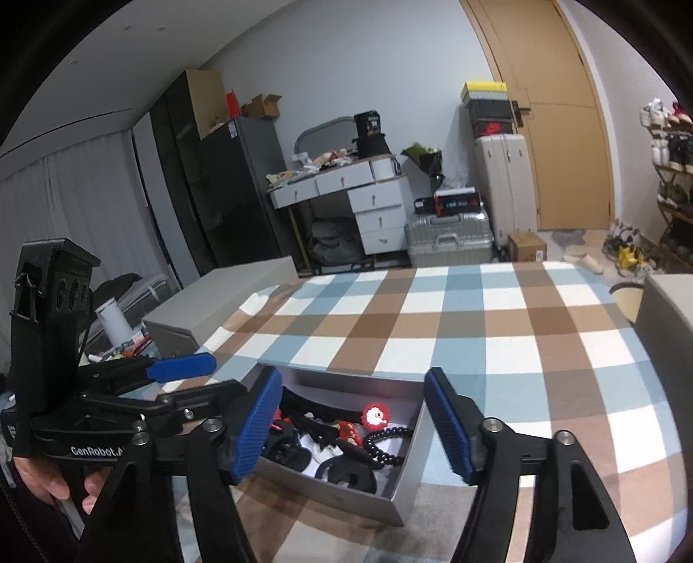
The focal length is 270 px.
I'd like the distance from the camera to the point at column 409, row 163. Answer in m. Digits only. 1.75
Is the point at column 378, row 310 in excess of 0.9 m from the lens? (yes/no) No
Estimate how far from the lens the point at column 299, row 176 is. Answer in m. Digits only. 1.70
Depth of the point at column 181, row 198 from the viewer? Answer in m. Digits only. 2.20
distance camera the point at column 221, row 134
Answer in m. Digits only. 1.63
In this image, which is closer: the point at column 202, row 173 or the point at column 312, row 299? point at column 312, row 299
